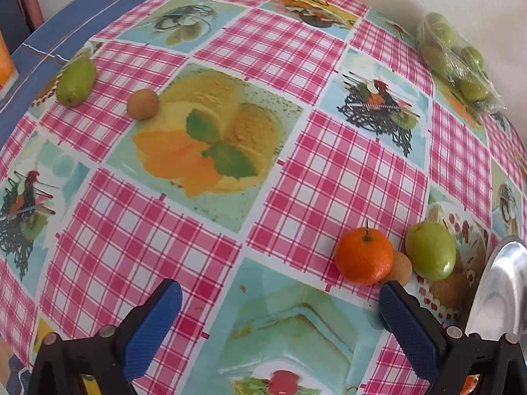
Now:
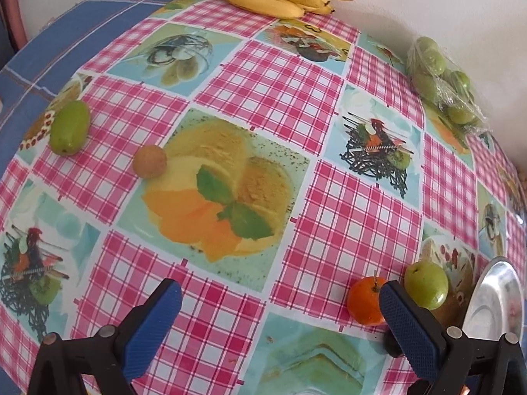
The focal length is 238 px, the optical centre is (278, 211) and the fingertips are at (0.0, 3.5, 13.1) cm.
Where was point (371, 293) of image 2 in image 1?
[361, 242]
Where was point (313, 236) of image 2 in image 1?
[301, 180]
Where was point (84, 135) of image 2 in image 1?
[89, 89]
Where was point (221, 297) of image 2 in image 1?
[194, 234]
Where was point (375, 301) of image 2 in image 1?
[365, 253]
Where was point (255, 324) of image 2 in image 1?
[227, 269]
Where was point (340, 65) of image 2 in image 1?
[344, 32]
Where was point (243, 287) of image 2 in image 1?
[218, 226]
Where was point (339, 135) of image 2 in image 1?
[337, 90]
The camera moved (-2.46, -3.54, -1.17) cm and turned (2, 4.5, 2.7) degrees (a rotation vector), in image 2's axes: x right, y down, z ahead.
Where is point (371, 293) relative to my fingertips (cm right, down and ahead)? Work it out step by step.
Match in image 1: (361, 242)
Lens distortion: too large to triangulate
Estimated depth ≈ 14.9 cm
Right of the camera ≈ 6.4 cm
Down from the camera ≈ 5.7 cm
From the fingertips = (right, down, depth) - fingertips = (6.4, 5.7, 14.9) - (0.0, 3.5, 13.1) = (6.4, 2.2, 1.8) cm
Would closing now pinch that exact spot? no
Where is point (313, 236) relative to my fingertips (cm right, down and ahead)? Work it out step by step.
Match in image 1: (301, 180)
Lens distortion: small
Corrected for the turn = (301, 180) rotated by (-2, -4.5, -2.7) degrees = (281, 188)
Shift in y = 188 - 236 = -48 px
Pixels from centre = 188 - 211 = -23 px
Depth = (focal length · move down - pixels from centre · move ahead) / shift = (238 · (-3.54) - (-23) · (-1.17)) / (-48) = (-842.52 - 26.91) / (-48) = -869.43 / (-48) = 18.1 cm
Right of the camera = (x - centre x) · depth / focal length = (313 - 278) · 18.1 / 238 = 2.7 cm
Down from the camera = (y - centre y) · depth / focal length = (236 - 211) · 18.1 / 238 = 1.9 cm
From the fingertips = (right, down, depth) - fingertips = (2.7, 1.9, 18.1) - (0.0, 3.5, 13.1) = (2.7, -1.6, 5.0) cm
Would closing now pinch that exact spot? no
